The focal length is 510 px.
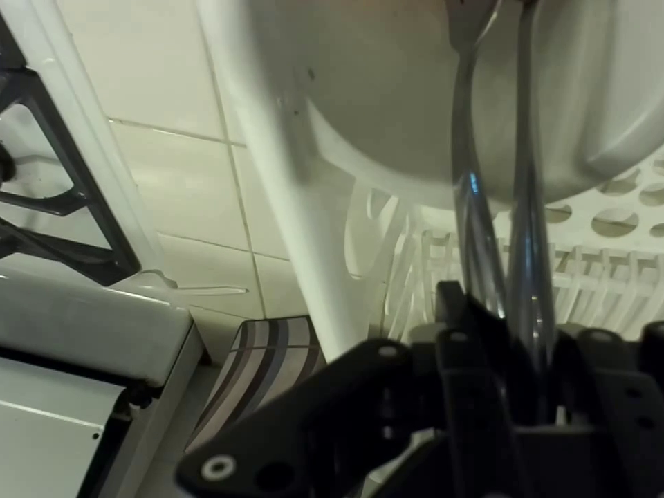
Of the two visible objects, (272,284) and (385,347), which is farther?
(272,284)

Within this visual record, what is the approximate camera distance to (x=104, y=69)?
0.31 m

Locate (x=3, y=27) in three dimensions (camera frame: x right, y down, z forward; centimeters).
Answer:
(-19.3, -13.1, 31.9)

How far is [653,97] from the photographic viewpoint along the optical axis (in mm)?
120

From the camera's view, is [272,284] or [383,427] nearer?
[383,427]

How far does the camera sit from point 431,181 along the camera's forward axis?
0.530 ft

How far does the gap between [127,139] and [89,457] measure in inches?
10.64

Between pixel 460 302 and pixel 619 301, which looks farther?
pixel 619 301

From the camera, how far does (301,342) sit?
1.479 feet

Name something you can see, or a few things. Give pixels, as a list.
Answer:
- cutlery (529,194)

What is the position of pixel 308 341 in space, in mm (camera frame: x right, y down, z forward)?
(-20, 81, 447)

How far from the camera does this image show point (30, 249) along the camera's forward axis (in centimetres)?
52.6

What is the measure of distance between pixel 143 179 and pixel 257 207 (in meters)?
0.09

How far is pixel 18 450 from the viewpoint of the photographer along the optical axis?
0.45 metres

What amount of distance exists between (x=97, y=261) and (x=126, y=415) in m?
0.15

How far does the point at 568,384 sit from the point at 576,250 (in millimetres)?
224

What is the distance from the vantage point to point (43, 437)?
450 millimetres

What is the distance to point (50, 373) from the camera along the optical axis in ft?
1.57
